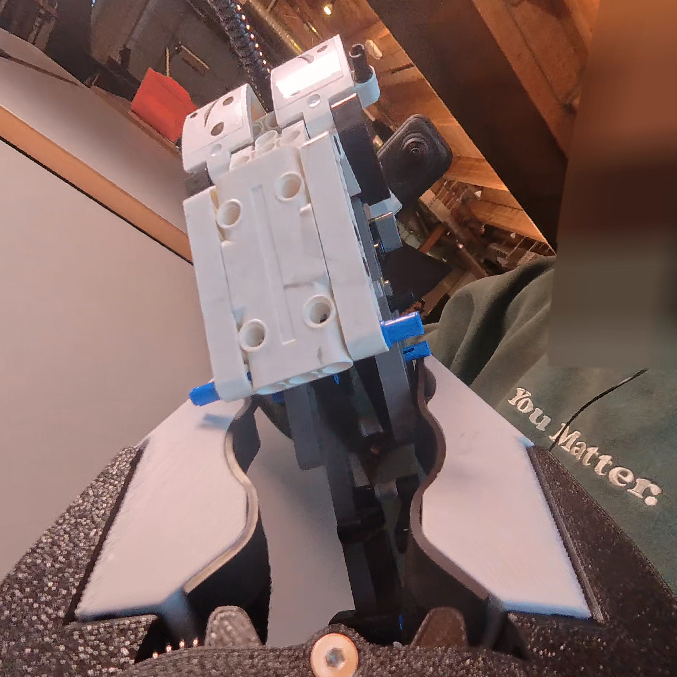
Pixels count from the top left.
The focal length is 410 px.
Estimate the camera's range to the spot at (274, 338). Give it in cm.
9.4 cm
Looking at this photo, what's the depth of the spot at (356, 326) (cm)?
8.7 cm
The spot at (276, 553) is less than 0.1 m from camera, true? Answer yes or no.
no
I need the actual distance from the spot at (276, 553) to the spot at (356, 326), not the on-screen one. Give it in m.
0.207 m
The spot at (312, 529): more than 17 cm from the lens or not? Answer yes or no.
yes
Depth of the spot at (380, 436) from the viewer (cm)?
12.5 cm
